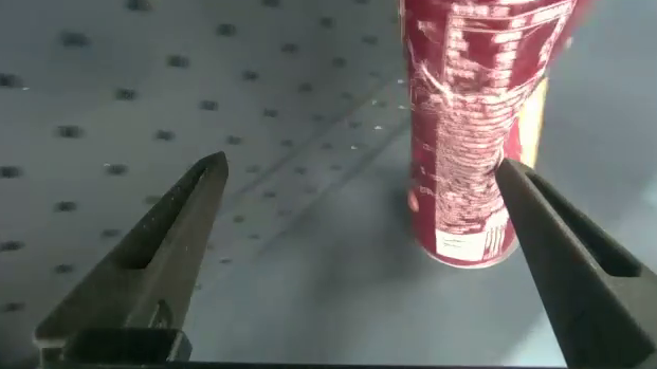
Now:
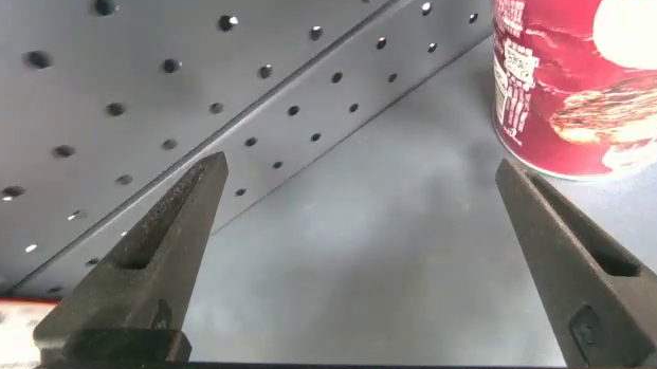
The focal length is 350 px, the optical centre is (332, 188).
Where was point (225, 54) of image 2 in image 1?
[232, 159]
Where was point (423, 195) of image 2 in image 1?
[367, 248]
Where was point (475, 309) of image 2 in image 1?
[415, 323]
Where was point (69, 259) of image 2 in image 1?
hidden
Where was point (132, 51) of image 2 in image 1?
[176, 161]
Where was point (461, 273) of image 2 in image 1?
[402, 300]
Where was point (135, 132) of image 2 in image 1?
hidden
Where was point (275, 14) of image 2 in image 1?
[265, 133]
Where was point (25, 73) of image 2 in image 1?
[107, 179]
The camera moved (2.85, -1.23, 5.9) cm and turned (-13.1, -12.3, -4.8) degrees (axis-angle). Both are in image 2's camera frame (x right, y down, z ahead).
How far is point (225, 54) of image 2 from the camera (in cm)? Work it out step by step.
In image 1: (232, 159)
Lens distortion: small
Corrected for the turn = (232, 159) rotated by (13.1, 12.3, 4.8) degrees = (313, 72)
Parallax in x = 313 - 225 = 88 px
Pixels from centre = 313 - 332 = -19 px
Depth = (focal length × move right - pixels from centre × move ahead) / parallax = (350 × 2.85 - (-19) × 5.9) / 88 = (997.5 - (-112.1)) / 88 = 1109.6 / 88 = 12.6 cm
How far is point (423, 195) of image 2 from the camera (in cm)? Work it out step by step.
In image 1: (367, 248)
Lens distortion: small
Corrected for the turn = (367, 248) rotated by (13.1, 12.3, 4.8) degrees = (443, 174)
Parallax in y = 174 - 195 = -21 px
Pixels from centre = 174 - 188 = -14 px
Depth = (focal length × move down - pixels from centre × move ahead) / parallax = (350 × (-1.23) - (-14) × 5.9) / (-21) = (-430.5 - (-82.6)) / (-21) = -347.9 / (-21) = 16.6 cm
